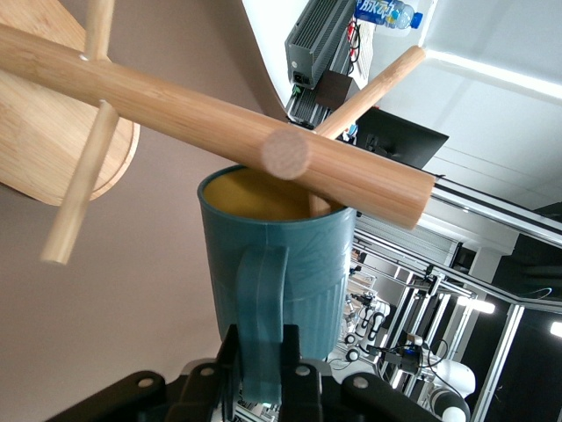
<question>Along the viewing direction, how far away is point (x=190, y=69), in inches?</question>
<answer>16.7 inches.</answer>
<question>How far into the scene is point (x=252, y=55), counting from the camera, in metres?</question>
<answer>0.554 metres.</answer>
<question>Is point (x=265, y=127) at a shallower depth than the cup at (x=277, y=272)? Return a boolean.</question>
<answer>False</answer>
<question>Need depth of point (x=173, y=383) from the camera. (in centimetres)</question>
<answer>11.9 centimetres.</answer>
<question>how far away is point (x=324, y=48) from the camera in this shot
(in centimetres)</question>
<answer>73.3 centimetres.</answer>
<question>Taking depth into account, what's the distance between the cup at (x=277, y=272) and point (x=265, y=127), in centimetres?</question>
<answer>6.3 centimetres.</answer>
